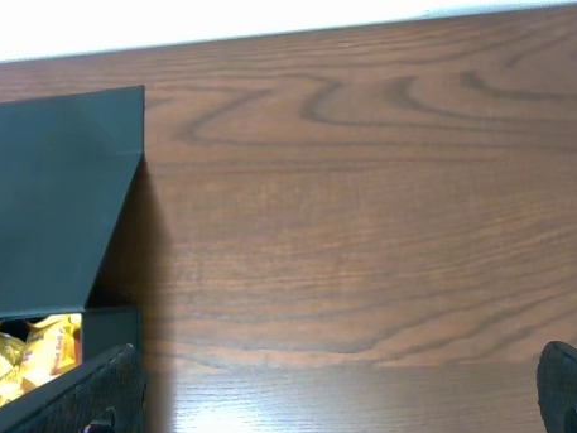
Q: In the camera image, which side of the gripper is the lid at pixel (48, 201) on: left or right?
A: Left
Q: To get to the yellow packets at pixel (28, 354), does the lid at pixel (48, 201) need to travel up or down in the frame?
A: Down
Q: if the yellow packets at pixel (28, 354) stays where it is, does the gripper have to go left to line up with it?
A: Yes
